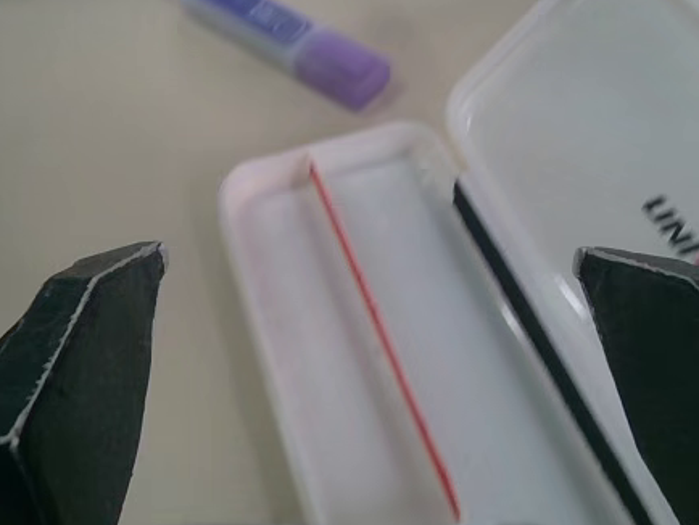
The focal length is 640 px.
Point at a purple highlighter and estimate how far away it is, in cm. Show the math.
Position in the image: (343, 70)
Endpoints: (269, 60), (295, 12)
Size in the image = sqrt((295 - 269)^2 + (60 - 12)^2) = 55 px
Actual size: about 2.5 cm
Distance = focal length * actual size / size in the image = 640 * 2.5 / 55 = 29.1 cm
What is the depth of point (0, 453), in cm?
5.7
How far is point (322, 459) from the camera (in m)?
0.194
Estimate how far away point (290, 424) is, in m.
0.200
